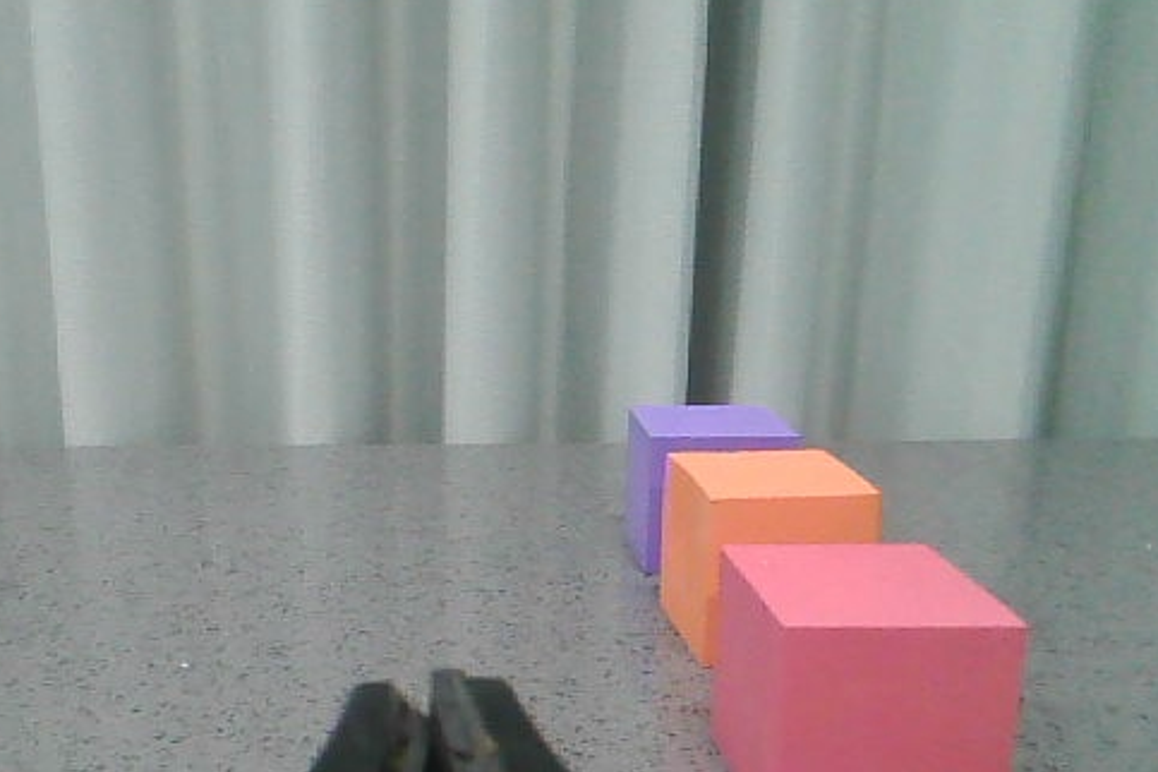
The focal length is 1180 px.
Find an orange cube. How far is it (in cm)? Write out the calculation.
Pixel: (797, 495)
Endpoints: (660, 582), (831, 454)
Size in pixels = sqrt((831 - 660)^2 + (582 - 454)^2) = 214 px
Real size ≈ 7.7 cm
Depth = focal length * real size / size in pixels = 1180 * 7.7 / 214 = 42.5 cm
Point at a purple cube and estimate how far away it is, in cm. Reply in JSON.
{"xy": [665, 430], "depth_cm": 48.7}
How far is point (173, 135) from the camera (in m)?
0.67
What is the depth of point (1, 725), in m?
0.37
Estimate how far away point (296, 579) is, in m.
0.49
